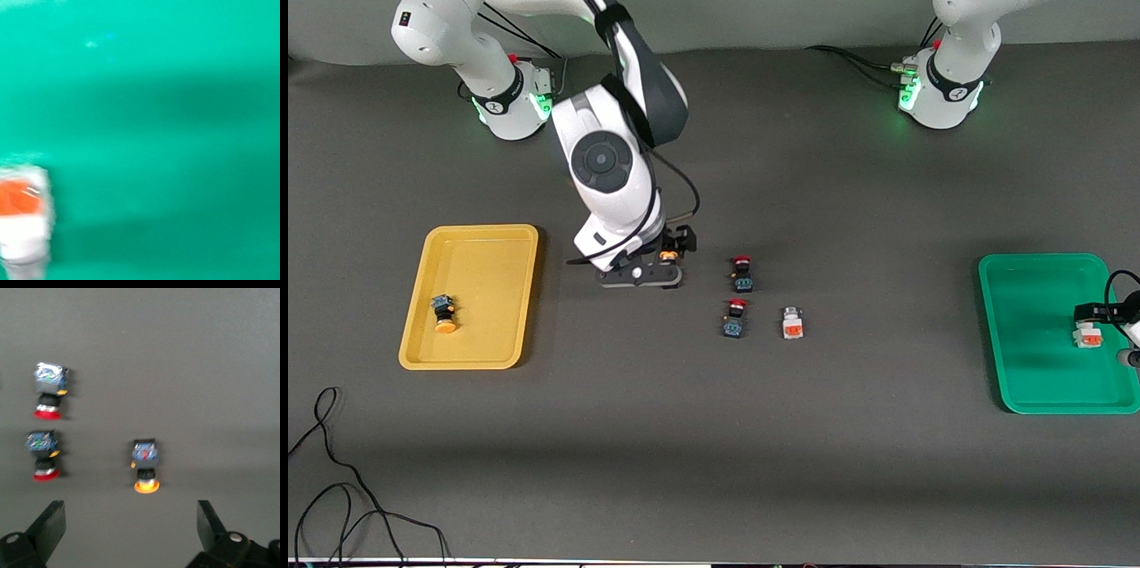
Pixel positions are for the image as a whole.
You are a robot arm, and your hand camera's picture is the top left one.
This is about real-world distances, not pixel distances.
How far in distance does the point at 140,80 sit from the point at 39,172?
0.074 m

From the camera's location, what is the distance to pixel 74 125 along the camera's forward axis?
0.799 feet

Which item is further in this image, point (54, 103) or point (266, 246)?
point (266, 246)

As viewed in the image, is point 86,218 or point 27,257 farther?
point 86,218

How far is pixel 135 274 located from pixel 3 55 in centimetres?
15.2

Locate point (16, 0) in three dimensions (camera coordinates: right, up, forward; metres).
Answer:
(-0.064, 0.071, 0.226)

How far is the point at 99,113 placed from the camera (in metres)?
0.243

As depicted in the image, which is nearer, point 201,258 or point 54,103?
point 54,103

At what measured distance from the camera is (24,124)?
0.794ft

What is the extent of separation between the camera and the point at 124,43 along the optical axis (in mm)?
234

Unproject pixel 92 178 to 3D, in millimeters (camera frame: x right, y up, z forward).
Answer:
(-28, -23, 252)

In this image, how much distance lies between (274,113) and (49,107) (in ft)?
0.406

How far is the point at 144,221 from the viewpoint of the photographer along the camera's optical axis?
0.260 meters

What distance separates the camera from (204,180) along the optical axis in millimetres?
255

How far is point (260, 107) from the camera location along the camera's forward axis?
0.808ft

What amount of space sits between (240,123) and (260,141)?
1.6cm

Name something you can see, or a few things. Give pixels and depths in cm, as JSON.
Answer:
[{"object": "switch", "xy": [13, 218], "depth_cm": 22.4}]

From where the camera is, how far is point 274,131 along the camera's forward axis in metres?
0.250
